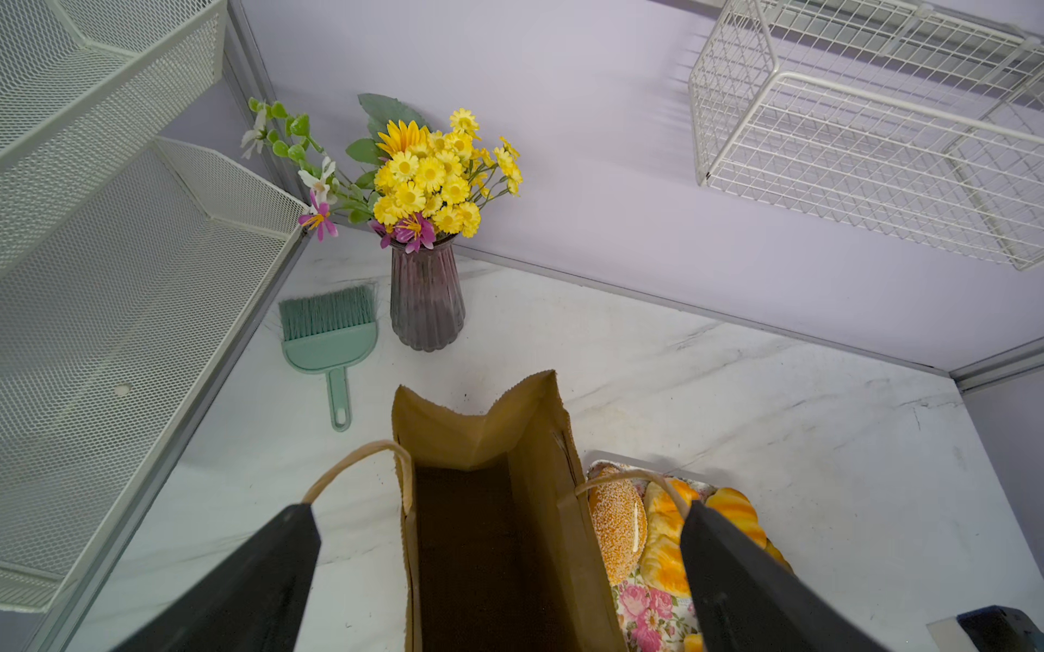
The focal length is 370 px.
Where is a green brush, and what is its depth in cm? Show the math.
Pixel: (328, 324)
Opposite edges: (323, 294), (342, 431)
Size in the image = sqrt((342 - 323)**2 + (431 - 294)**2) = 138 px
Physical size ~ 19.1 cm
Distance = focal length * physical size / size in the image = 370 * 19.1 / 138 = 51.2 cm
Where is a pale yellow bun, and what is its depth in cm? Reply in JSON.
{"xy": [617, 512], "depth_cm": 40.8}
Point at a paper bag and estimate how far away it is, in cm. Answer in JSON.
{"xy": [505, 571], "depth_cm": 39.8}
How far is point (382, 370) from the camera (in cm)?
50.1
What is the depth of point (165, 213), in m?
0.37
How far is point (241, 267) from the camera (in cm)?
40.2
